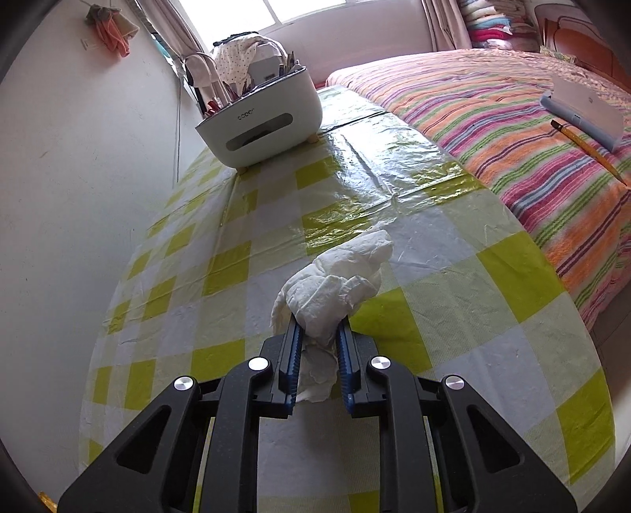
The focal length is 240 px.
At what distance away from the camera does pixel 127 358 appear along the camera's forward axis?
0.198 metres

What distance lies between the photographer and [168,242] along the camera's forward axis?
0.336 metres

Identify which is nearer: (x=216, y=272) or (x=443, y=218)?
(x=443, y=218)

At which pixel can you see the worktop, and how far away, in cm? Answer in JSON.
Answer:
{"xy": [493, 283], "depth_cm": 11.6}

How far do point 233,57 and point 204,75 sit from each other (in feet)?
1.573

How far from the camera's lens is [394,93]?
42.8 cm

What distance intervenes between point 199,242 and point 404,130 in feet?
1.019

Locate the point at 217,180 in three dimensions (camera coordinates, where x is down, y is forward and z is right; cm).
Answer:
(-15.1, 42.3, -19.3)

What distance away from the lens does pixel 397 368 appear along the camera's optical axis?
0.073 m

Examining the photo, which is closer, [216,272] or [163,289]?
[216,272]

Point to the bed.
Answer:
(513,130)

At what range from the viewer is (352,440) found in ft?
0.310

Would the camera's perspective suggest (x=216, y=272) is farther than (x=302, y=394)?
Yes

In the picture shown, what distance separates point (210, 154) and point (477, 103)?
0.693 m

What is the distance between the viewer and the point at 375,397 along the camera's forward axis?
6.5 centimetres

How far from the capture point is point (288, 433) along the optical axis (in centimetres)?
10.7

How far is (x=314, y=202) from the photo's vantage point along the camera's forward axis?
0.781ft

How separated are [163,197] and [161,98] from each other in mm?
594

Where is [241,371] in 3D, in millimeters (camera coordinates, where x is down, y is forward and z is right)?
(38, 72, -25)
